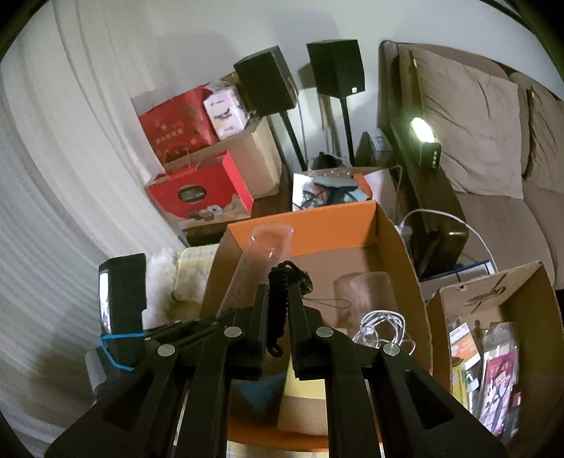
The depth of the orange-flapped box at (356, 226) is 31.3 cm.
In terms of distance to the camera, between the spot at pixel (426, 326) and the spot at pixel (410, 328) the larger belongs to the spot at pixel (410, 328).
Measured from the camera, the spot at pixel (226, 94) is 57.1 cm away.
The spot at pixel (156, 95) is at a depth of 68.5 cm.
The real-world distance between the spot at pixel (426, 326) and the orange-flapped box at (356, 226) is approximately 18.6 cm.
